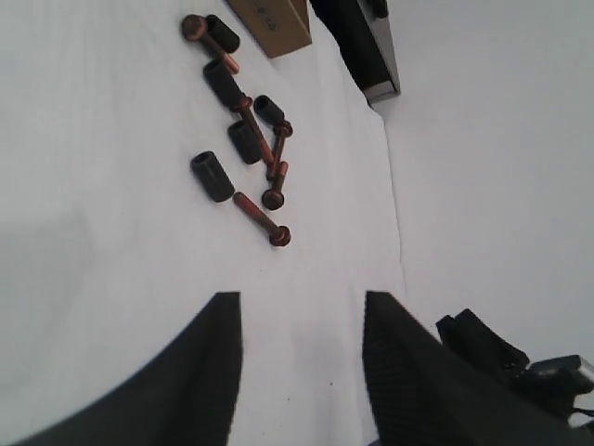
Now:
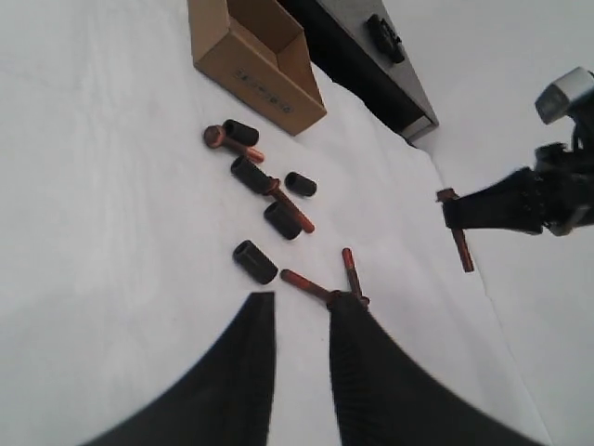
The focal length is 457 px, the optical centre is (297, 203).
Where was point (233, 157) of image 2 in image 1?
[208, 58]
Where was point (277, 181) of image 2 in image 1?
[249, 100]
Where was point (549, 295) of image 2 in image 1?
[456, 276]
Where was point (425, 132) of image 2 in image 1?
[385, 97]
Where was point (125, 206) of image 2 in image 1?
[85, 72]
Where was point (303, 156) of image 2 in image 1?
[275, 82]
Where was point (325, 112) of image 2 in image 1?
[309, 42]
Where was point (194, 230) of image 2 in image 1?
[156, 124]
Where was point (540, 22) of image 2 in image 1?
[520, 20]
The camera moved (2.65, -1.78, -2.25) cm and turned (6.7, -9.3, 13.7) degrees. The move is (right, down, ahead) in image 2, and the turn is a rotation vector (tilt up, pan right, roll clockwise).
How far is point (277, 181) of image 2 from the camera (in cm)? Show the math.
Match in image 1: (249, 100)
Lens distortion: small
Without the rotation = (249, 100) rotated by (-6.7, 9.3, -13.7) degrees = (307, 160)
Parallax in x = 307 - 277 = 30 px
Pixels from centre = 307 - 297 = 10 px
Depth = (focal length · move right - pixels from centre · move ahead) / parallax = (457 · 2.65 - 10 · (-2.25)) / 30 = (1211.05 - (-22.5)) / 30 = 1233.55 / 30 = 41.1 cm
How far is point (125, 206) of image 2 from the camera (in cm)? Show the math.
Match in image 1: (85, 72)
Lens distortion: small
Without the rotation = (85, 72) rotated by (-6.7, 9.3, -13.7) degrees = (156, 175)
Parallax in x = 156 - 125 = 31 px
Pixels from centre = 156 - 297 = -141 px
Depth = (focal length · move right - pixels from centre · move ahead) / parallax = (457 · 2.65 - (-141) · (-2.25)) / 31 = (1211.05 - 317.25) / 31 = 893.8 / 31 = 28.8 cm
